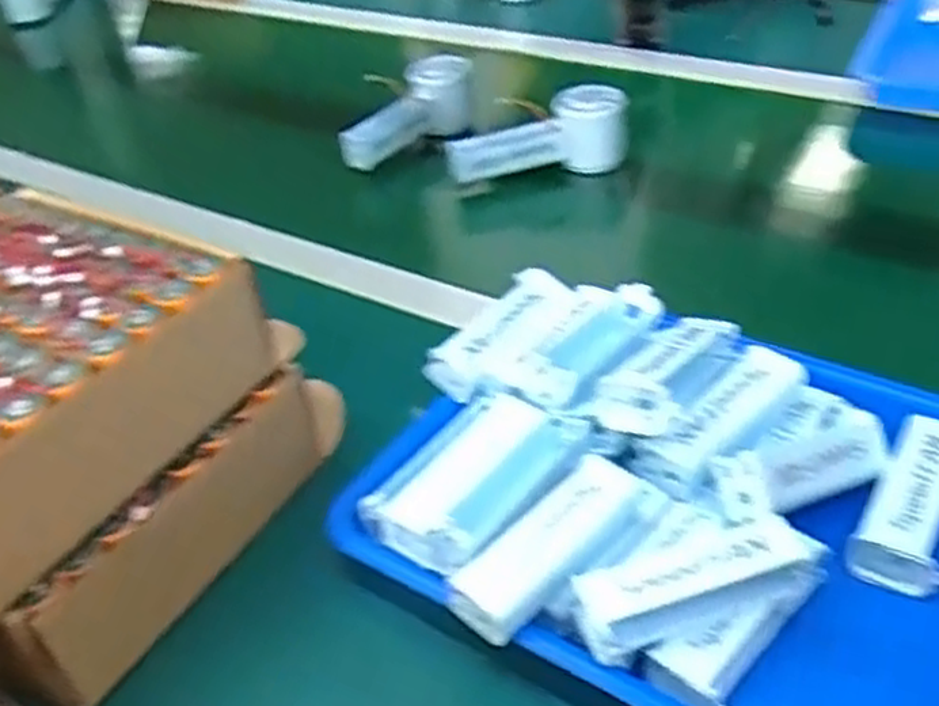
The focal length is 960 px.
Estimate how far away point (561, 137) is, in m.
0.802
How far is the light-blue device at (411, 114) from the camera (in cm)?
88.5
